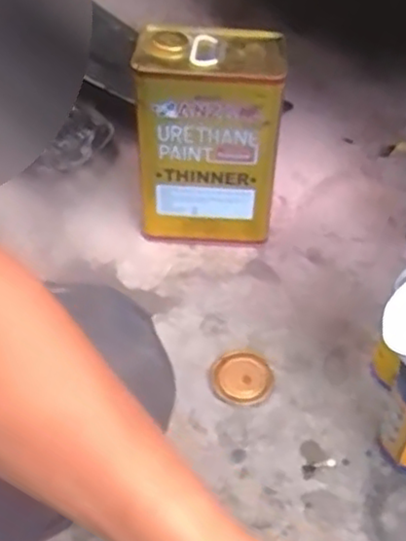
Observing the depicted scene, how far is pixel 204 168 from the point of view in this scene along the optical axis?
79.6 centimetres

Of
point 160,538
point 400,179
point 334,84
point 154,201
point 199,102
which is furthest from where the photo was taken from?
point 334,84

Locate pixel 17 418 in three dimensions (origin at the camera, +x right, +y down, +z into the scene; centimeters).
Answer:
(-8.9, 7.1, 34.4)

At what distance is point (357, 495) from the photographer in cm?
66.2

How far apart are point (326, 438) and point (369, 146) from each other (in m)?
0.497

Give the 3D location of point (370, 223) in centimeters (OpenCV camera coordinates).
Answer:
(22.3, -6.3, 90.2)

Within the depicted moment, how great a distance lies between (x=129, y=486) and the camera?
33.0 cm

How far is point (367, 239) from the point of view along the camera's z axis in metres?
0.886

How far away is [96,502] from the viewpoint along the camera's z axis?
0.335m

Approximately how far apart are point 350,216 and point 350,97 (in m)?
0.329

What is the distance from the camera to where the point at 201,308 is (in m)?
0.810

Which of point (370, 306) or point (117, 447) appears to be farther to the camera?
point (370, 306)

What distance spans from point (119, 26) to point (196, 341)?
55.4 cm

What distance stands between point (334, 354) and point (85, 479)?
0.473 meters

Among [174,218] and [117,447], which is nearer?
[117,447]

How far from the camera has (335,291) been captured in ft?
2.757

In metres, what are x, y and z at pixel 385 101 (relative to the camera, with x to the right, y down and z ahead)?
(0.305, -0.283, 1.121)

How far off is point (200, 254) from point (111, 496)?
56.6 cm

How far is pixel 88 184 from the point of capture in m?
0.958

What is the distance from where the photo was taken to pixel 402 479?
0.669m

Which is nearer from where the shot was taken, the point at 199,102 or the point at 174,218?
the point at 199,102

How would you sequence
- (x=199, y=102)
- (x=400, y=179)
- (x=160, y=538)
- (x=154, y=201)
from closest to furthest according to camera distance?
(x=160, y=538)
(x=199, y=102)
(x=154, y=201)
(x=400, y=179)

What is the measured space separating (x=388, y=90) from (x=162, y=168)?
0.520 metres
